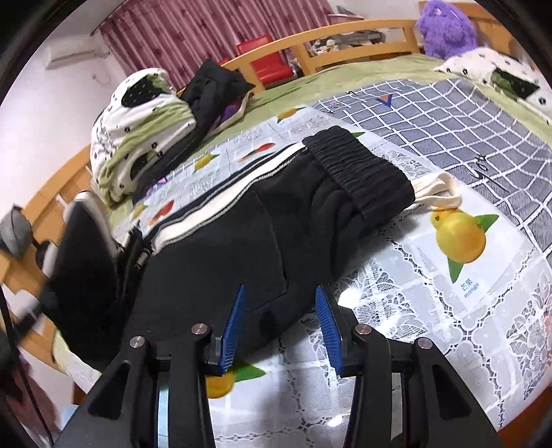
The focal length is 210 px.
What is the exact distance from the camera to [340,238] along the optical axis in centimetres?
16.4

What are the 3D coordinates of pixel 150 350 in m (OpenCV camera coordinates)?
(-0.052, 0.046, 0.065)

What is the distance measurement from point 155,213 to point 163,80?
61.7cm

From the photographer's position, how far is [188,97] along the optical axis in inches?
28.07

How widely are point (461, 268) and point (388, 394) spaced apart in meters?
0.13

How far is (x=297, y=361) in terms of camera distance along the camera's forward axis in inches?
5.41

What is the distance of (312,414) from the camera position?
0.345 ft

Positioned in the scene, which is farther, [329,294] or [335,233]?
[335,233]

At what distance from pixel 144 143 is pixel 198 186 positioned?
412 millimetres

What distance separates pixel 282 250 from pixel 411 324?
0.12 meters

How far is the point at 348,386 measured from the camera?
0.11m

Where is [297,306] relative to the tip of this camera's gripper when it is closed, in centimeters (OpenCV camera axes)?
(1.2, 1.6, 2.2)

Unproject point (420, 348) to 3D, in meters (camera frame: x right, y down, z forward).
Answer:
(0.055, 0.044, 0.061)

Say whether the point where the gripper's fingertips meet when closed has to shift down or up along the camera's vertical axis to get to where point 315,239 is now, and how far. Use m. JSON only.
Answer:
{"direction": "up", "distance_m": 0.033}

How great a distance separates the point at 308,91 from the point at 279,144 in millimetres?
436

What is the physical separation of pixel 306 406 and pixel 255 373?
0.05 metres

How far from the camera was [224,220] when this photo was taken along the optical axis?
0.24 m

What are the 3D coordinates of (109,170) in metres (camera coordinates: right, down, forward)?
(-0.680, -0.260, 0.627)

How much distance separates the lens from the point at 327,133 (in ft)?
0.72

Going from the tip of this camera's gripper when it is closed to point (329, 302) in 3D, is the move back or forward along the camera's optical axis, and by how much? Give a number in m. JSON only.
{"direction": "back", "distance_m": 0.030}

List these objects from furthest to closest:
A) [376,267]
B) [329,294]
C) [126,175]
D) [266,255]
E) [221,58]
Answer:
[221,58]
[126,175]
[266,255]
[376,267]
[329,294]

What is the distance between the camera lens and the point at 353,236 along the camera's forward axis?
160mm

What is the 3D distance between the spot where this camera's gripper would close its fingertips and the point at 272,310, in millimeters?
30

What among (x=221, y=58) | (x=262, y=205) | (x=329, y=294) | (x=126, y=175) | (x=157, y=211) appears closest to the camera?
(x=329, y=294)

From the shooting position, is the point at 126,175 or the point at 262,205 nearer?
the point at 262,205

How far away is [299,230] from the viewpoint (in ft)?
0.61

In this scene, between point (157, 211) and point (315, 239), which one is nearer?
point (315, 239)
